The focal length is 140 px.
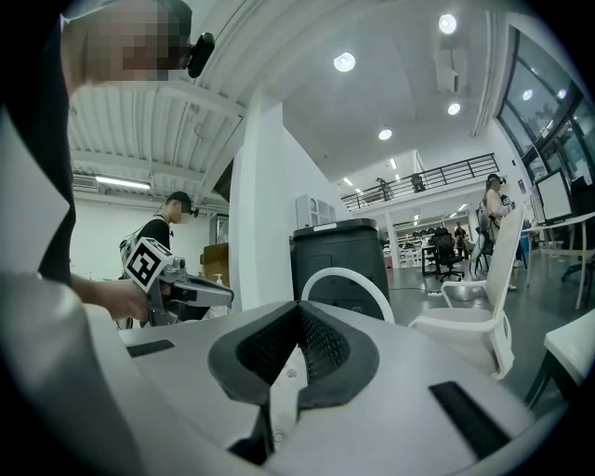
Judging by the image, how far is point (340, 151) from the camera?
483.5cm

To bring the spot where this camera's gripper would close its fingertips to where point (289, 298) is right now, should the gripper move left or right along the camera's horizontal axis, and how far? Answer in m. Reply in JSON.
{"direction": "left", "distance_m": 0.047}

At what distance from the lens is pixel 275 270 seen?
757 mm

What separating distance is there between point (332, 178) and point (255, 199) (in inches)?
233.48

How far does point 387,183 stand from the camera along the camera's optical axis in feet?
15.808

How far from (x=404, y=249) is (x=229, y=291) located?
558.1cm

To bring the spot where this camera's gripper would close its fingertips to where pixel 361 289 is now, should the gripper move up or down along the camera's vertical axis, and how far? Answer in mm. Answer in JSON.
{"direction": "down", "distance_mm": 237}

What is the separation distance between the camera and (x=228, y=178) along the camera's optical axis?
2472 mm

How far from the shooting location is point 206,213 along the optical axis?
11.055 ft

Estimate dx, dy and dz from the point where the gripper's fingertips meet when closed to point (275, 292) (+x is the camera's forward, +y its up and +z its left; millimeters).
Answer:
(620, -270, 118)

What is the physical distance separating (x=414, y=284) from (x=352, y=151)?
4.946 m

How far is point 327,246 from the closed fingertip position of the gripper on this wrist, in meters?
0.698

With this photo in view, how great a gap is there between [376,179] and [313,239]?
227.92 inches

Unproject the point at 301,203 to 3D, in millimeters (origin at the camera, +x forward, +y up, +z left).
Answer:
(2340, 509, -51)

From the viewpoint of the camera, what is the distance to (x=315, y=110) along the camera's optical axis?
126.31 inches

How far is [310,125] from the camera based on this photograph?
3.752 m

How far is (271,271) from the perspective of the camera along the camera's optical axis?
0.734 metres

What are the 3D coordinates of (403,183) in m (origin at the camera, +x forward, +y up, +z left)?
(4.431, 1.877, -3.980)

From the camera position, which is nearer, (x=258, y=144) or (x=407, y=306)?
(x=258, y=144)

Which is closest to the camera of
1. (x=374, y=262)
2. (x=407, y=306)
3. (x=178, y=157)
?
(x=374, y=262)

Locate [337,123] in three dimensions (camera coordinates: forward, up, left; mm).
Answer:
(3641, 3426, -1192)

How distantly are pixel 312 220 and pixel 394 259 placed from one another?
13.422ft

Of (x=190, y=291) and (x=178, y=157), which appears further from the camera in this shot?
(x=178, y=157)

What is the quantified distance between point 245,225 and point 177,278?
0.611 m

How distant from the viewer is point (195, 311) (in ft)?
0.595

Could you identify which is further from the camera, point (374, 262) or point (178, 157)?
point (178, 157)

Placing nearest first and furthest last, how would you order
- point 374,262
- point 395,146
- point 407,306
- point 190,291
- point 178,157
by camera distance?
1. point 190,291
2. point 374,262
3. point 407,306
4. point 178,157
5. point 395,146
